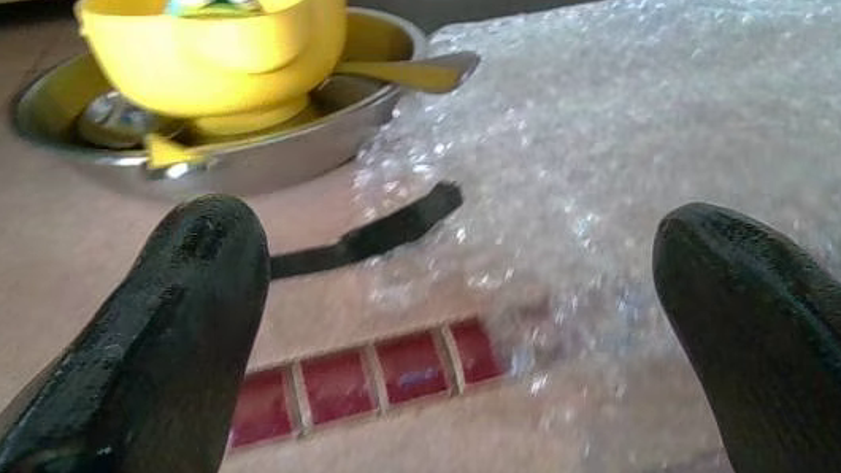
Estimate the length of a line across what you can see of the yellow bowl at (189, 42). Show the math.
Real size ≈ 10.1 cm
Edge pixels: (88, 42), (343, 42)
Size in pixels = 343 − 88 = 255 px
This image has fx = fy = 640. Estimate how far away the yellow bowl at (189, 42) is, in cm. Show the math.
Depth = focal length × real size / size in pixels = 640 × 10.1 / 255 = 25.3 cm
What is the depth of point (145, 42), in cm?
23.2
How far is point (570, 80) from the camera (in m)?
0.247
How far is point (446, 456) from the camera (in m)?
0.177
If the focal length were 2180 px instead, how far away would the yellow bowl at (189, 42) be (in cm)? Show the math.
Depth = focal length × real size / size in pixels = 2180 × 10.1 / 255 = 86.3 cm
